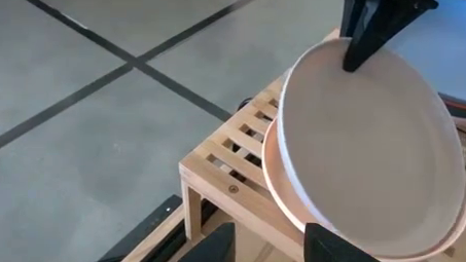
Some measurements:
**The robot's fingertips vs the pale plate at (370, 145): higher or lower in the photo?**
In the photo, the robot's fingertips appear lower than the pale plate at (370, 145).

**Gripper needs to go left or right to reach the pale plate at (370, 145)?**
It's right for the pale plate at (370, 145).

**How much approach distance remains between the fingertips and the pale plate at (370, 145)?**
0.185 metres forward.

